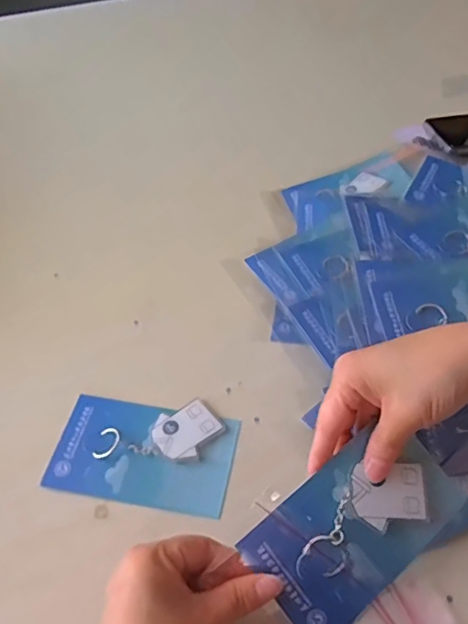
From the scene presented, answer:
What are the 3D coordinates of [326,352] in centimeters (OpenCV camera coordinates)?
(7.3, 3.2, 41.4)

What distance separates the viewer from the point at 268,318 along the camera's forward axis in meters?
0.47

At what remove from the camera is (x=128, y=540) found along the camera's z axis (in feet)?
1.22

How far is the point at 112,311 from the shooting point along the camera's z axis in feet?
1.67

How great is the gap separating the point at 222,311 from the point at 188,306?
3.5cm

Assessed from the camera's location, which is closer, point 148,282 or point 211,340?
point 211,340

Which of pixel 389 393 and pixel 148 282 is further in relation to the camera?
pixel 148 282

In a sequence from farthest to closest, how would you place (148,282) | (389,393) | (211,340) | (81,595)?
(148,282) → (211,340) → (81,595) → (389,393)

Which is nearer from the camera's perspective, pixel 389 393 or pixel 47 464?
pixel 389 393

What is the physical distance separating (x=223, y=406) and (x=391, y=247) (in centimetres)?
20.3

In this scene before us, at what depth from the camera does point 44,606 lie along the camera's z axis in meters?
0.35

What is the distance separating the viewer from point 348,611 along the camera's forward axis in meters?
0.31

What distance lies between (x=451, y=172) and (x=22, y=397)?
0.48 meters

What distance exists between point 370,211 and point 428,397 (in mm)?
260

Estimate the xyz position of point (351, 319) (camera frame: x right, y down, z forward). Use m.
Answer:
(0.094, 0.006, 0.421)

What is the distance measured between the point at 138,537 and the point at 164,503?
0.03 m

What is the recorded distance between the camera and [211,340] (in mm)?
474

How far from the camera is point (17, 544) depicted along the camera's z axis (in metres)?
0.37

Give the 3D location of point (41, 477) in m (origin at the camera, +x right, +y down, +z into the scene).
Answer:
(-0.144, 0.124, 0.401)

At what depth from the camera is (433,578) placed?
339mm

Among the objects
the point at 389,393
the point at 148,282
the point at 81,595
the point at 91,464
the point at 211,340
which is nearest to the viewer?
the point at 389,393

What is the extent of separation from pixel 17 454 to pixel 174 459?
12.4cm

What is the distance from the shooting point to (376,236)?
1.581 ft
